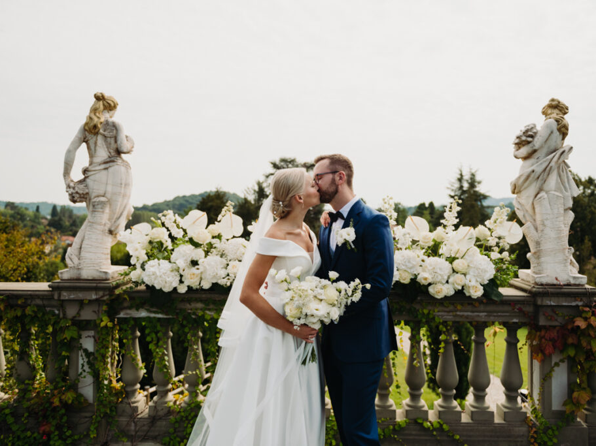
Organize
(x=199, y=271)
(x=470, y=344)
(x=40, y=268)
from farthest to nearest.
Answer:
1. (x=40, y=268)
2. (x=470, y=344)
3. (x=199, y=271)

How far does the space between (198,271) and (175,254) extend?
11.5 inches

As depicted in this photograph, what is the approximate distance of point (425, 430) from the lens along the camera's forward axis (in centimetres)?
375

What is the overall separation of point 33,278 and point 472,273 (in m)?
17.6

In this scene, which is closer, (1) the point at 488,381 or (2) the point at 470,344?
(1) the point at 488,381

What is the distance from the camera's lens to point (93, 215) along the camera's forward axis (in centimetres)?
375

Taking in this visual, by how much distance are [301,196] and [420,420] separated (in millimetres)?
2420

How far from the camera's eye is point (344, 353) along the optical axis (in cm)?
292

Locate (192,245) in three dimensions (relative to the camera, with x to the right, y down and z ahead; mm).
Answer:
(-1011, 214, 3944)

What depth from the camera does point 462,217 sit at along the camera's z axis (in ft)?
121

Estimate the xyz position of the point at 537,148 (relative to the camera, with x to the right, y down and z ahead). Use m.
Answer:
(2.13, -0.66, 3.57)

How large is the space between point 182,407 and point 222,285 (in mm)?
1253

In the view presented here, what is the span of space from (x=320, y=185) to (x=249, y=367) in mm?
1434

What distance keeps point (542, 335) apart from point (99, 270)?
13.3ft

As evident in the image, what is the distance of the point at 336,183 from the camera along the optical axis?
3.06 m

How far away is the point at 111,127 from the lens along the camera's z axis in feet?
12.4

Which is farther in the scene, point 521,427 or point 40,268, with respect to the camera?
point 40,268

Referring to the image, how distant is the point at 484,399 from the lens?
380 cm

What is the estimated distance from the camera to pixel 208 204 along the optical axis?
23547 mm

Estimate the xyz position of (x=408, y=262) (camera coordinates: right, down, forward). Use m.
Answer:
(0.96, 0.35, 3.50)

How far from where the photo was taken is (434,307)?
366cm

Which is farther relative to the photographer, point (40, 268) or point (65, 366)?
point (40, 268)

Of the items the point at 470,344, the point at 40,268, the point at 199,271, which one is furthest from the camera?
the point at 40,268
